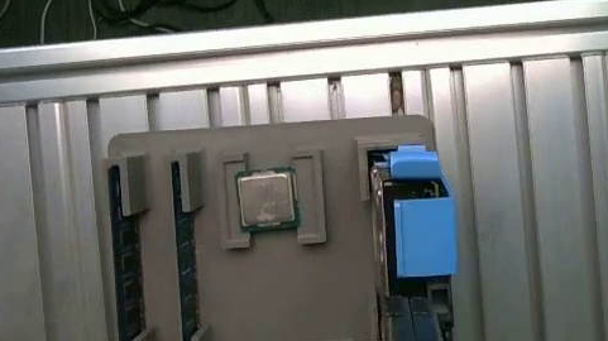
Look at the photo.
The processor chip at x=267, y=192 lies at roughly 0.306 metres from the camera.
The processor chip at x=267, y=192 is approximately 0.034 metres in width.
